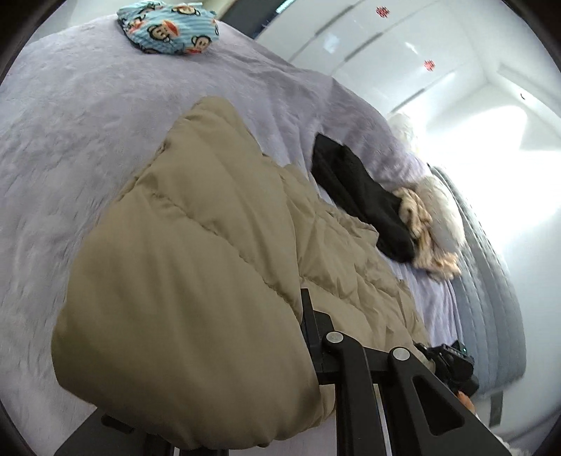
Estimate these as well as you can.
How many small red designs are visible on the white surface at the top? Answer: Two
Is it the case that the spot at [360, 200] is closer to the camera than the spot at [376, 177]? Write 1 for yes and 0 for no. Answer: 1
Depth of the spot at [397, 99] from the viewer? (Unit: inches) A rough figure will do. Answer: Close to 67 inches.
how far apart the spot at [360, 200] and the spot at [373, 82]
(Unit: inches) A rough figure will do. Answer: It's about 75 inches.
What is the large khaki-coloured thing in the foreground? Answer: A piece of cloth or clothing
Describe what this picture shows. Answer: A robot gripper is holding up a khaki piece of fabric above a bed with grey bedding, with a black cloth and a teal patterned item lying further back.
